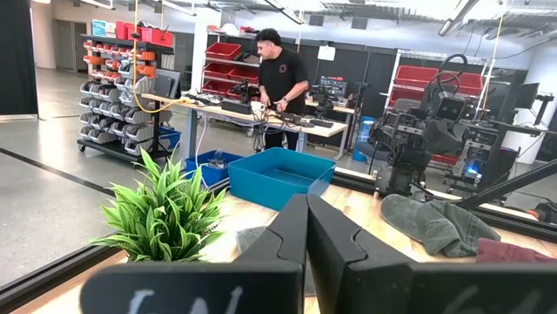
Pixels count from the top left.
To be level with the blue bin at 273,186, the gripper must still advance 40.7 cm.
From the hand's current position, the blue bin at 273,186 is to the left.
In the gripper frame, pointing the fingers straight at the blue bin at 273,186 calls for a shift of 2.6 cm left and 18.3 cm down.
